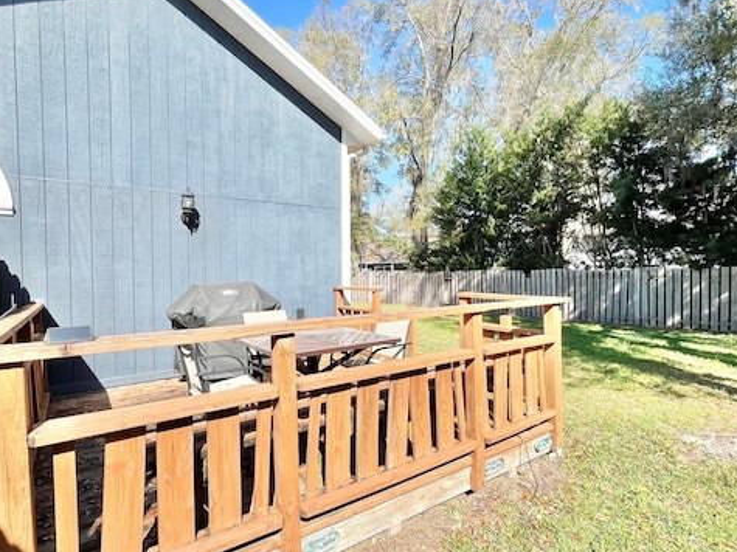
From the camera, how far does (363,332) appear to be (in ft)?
13.8

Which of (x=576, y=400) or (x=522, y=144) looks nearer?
(x=576, y=400)

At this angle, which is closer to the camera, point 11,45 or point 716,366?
point 11,45

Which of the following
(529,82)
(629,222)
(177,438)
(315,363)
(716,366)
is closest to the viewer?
(177,438)

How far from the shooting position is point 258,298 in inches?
204

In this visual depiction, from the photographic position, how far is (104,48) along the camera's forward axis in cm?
507

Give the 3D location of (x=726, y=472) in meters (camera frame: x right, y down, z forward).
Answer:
(2.57, 1.41, 3.23)

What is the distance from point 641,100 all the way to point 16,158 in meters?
11.5

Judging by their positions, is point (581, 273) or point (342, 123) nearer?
point (342, 123)

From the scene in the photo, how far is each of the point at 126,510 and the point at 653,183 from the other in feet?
40.5

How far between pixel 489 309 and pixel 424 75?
51.0ft

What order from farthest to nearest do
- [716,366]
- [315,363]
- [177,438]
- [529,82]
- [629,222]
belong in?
[529,82] → [629,222] → [716,366] → [315,363] → [177,438]

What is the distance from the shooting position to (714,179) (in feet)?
31.6

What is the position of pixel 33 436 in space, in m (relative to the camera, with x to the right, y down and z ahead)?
(-1.21, 0.58, 1.49)

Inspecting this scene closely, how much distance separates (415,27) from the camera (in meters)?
15.9

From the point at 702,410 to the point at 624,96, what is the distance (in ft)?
37.8

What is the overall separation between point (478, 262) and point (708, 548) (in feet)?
39.7

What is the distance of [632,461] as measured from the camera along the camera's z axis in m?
3.42

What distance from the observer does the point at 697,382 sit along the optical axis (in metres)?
5.39

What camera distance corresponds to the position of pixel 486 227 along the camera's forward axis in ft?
44.8

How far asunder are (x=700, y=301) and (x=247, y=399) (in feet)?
34.6

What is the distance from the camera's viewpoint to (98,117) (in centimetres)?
503

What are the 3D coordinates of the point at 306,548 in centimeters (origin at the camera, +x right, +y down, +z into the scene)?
(-32, 139, 218)
